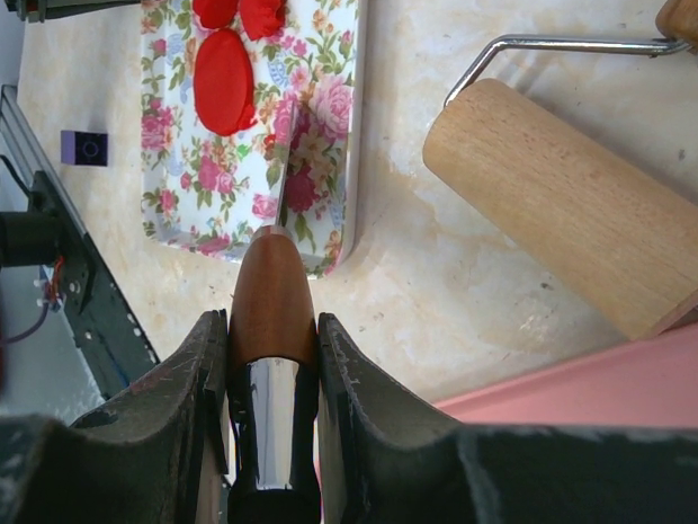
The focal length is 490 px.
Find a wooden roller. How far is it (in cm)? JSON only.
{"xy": [637, 250], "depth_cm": 13.3}
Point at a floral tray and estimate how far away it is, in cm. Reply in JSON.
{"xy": [220, 180], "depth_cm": 33.3}
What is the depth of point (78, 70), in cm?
50.8
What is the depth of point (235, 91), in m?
0.304
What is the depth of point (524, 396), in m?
0.192
